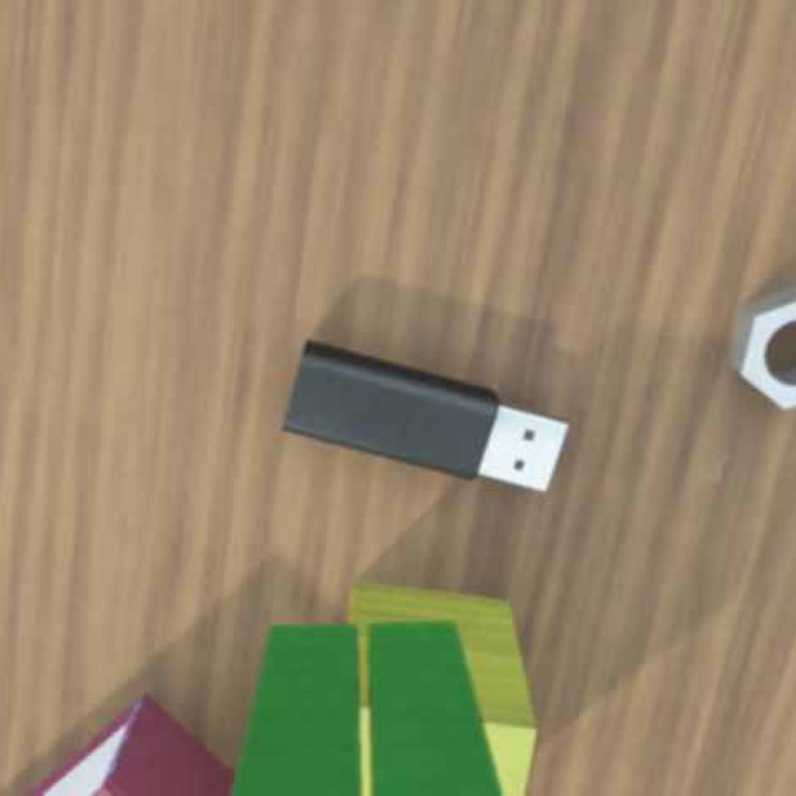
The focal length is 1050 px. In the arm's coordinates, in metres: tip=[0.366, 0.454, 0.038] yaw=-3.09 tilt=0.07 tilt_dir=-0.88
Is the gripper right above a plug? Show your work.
Plug: at (420, 418)
Where the gripper would land: (377, 469)
Error right in the image ≈ 0.007 m
Error up in the image ≈ 0.013 m
Image right, in the arm's axes = (cos(yaw), sin(yaw)) = (cos(-3.09), sin(-3.09)) = (-0.999, -0.052)
Image up, in the arm's axes = (-sin(yaw), cos(yaw)) = (0.052, -0.999)
Move = error right × image right + error up × image up = 0.007 × (-0.999, -0.052) + 0.013 × (0.052, -0.999) = (-0.006, -0.013) m
Goal = tip + move = (0.366, 0.454) + (-0.006, -0.013) = (0.360, 0.441) m
Length of the move = √((-0.006)² + (-0.013)²) = 0.014 m
Lined up (within 0.02 m)? 0.014 < 0.02, so yes
